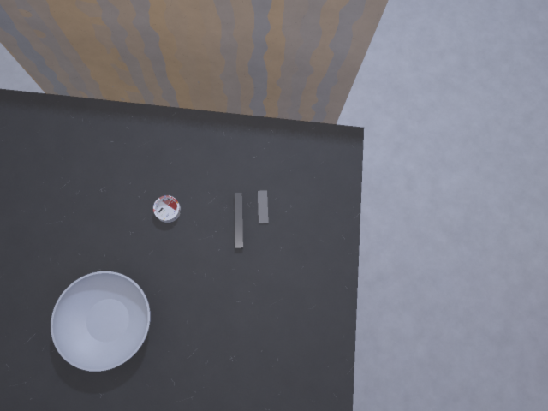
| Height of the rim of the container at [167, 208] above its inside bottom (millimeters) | 18 |
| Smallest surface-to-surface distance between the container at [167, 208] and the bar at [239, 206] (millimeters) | 121 |
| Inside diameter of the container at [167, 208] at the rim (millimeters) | 48 |
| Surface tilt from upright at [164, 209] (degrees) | 90 |
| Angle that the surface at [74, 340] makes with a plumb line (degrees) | 58 |
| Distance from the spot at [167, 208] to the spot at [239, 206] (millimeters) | 161 |
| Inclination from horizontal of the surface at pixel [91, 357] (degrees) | 36 |
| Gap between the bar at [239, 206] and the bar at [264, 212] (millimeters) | 35 |
